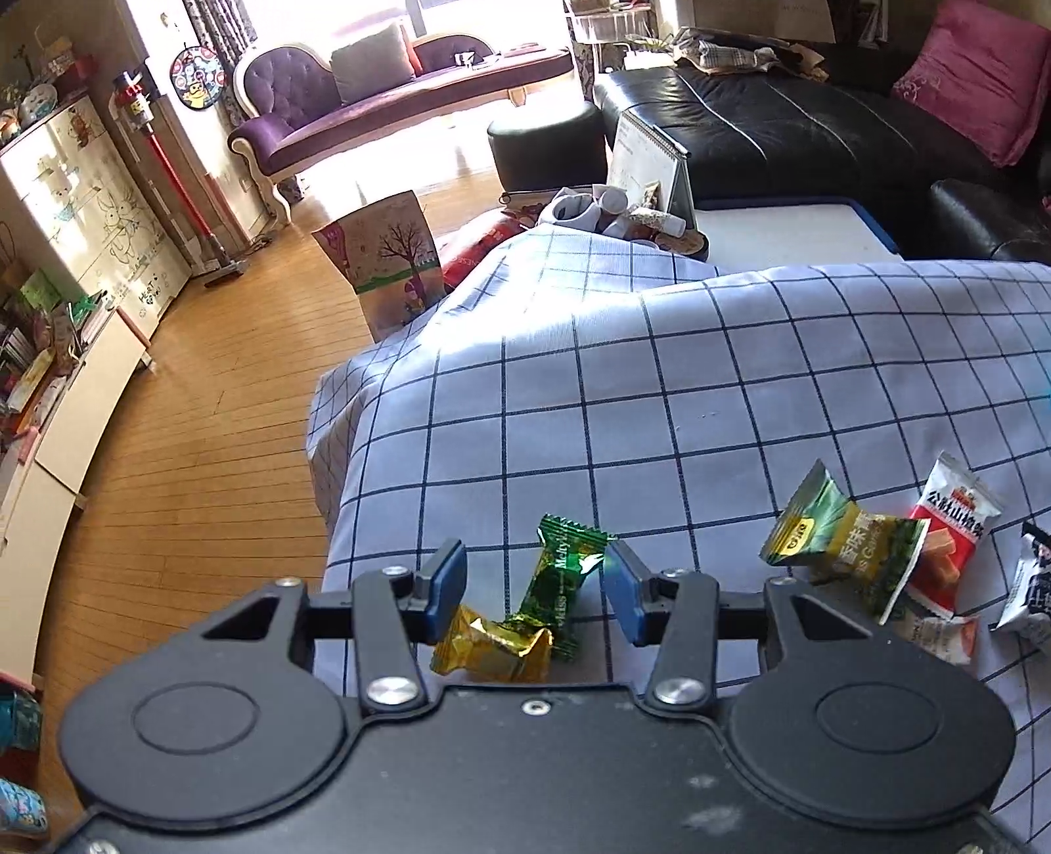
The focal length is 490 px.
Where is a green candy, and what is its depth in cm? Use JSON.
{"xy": [559, 585], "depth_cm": 18.7}
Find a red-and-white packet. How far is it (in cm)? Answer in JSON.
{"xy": [946, 533], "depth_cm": 16.6}
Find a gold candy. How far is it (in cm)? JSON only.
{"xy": [493, 648], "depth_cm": 17.5}
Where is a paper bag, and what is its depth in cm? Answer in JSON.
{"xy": [388, 257], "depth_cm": 63.6}
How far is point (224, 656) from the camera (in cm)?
5.8
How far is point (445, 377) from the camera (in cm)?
27.9
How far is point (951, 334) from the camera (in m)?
0.227
